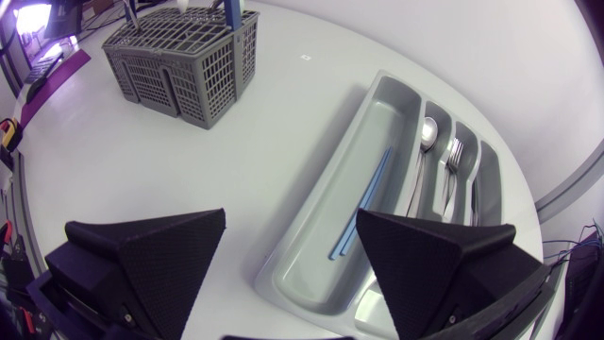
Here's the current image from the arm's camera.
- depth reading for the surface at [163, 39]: 19 cm.
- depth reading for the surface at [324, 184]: 20 cm.
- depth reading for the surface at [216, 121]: 28 cm.
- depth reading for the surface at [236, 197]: 23 cm.
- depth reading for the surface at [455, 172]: 28 cm.
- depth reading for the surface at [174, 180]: 23 cm.
